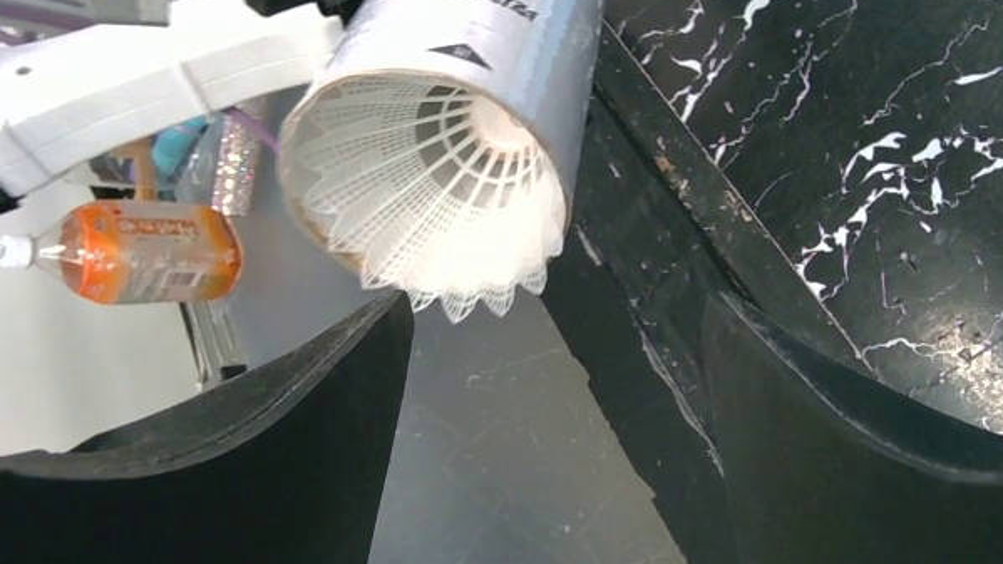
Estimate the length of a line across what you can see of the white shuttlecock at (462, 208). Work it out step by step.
Actual size ≈ 6.3 cm
Opposite edges: (297, 131), (558, 253)
Size in pixels = √((558 − 297)² + (253 − 131)²) = 288 px
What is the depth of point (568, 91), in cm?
16.7
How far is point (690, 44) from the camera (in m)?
0.429
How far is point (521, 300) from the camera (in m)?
0.507
